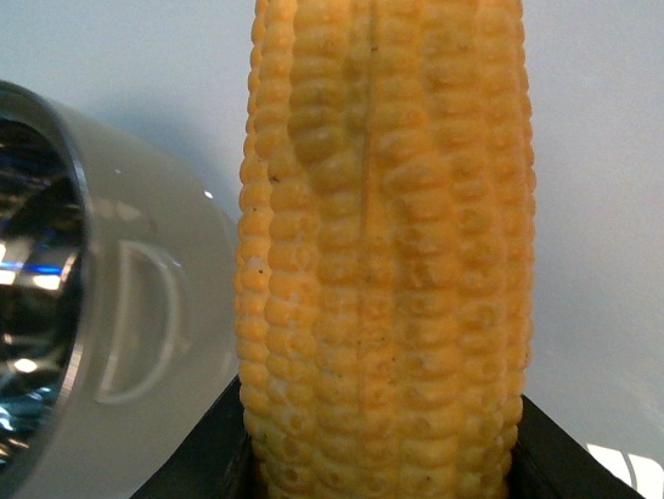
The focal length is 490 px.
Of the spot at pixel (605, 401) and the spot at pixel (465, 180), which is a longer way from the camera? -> The spot at pixel (605, 401).
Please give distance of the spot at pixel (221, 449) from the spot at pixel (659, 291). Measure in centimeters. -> About 26.6 cm.
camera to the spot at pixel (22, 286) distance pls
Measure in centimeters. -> About 35.6 cm.
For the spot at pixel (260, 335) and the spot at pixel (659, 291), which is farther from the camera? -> The spot at pixel (659, 291).
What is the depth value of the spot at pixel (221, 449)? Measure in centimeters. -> About 6.9 cm.
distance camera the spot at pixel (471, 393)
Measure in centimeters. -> About 6.3 cm.
